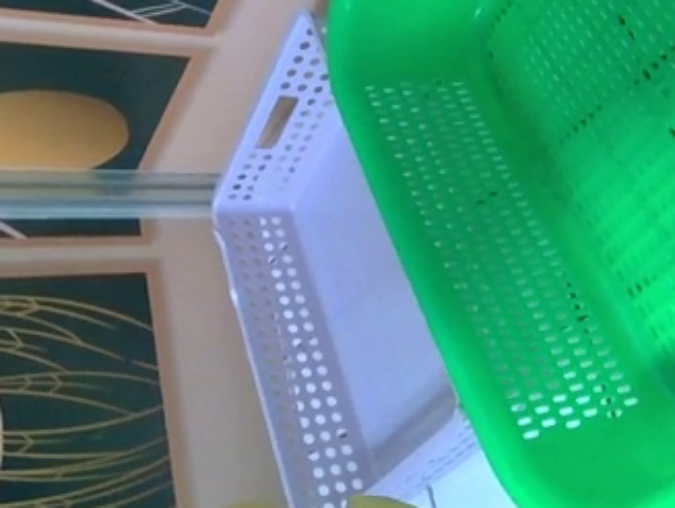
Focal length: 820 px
For this image, is the camera closer to the spot at pixel (434, 168) or not, when compared with the spot at pixel (180, 186)? Yes.
Estimate depth: the spot at pixel (108, 331). Measure in cm. 85.9 cm.
Distance of the spot at pixel (382, 143) relative to the spot at pixel (108, 331)? Measure in cm. 47.7 cm.
Estimate the camera's range to the spot at pixel (616, 482). Measure in cm. 37.2 cm.
What's the spatial distance between the spot at pixel (180, 186) and the spot at pixel (616, 482)? Measure in cm. 67.0 cm.
Need the farther of the spot at pixel (382, 143) and the spot at pixel (23, 50) from the camera. The spot at pixel (23, 50).
How far off is the spot at pixel (409, 98) from whoever took this picture? Measure in cm. 52.3 cm.
